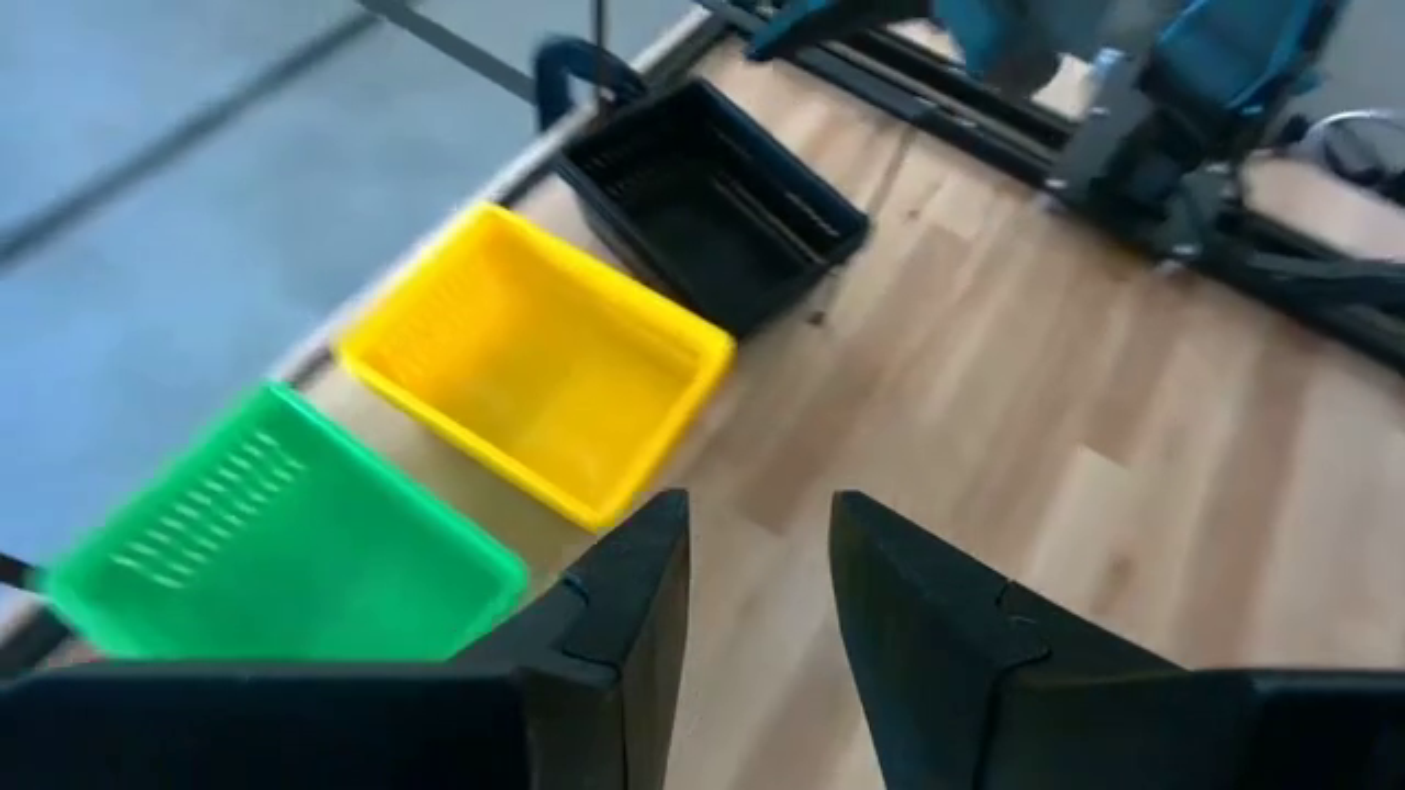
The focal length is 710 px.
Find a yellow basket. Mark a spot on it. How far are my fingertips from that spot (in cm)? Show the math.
Where the fingertips would meet: at (773, 525), depth ≈ 11.0 cm
Yellow basket: at (530, 352), depth ≈ 40.6 cm
Forward = object depth − fingertip depth = 40.6 − 11.0 = 29.6 cm
Right of the fingertips ≈ -11.1 cm
Down from the fingertips ≈ -4.7 cm
Straight-line distance = √(forward² + right² + down²) = √(29.6² + (-11.1)² + (-4.7)²) = 32.0 cm
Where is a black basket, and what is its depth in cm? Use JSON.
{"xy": [718, 218], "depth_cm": 46.7}
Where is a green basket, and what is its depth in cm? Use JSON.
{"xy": [286, 556], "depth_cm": 34.2}
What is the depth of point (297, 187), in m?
1.58
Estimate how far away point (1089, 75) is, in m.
0.65
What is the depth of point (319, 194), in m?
1.58
